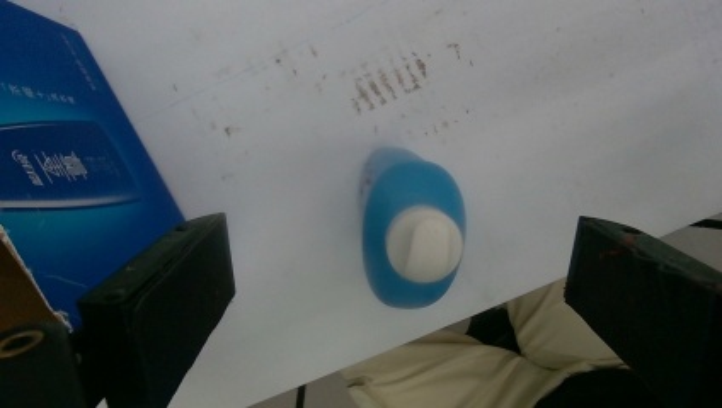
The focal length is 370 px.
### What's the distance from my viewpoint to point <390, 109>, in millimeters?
~331 millimeters

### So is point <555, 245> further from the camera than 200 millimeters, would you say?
yes

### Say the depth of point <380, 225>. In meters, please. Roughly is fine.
~0.17 meters

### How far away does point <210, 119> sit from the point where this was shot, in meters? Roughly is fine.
~0.32 meters

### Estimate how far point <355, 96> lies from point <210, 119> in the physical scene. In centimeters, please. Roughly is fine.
~13 centimeters

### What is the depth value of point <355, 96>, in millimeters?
~327 millimeters

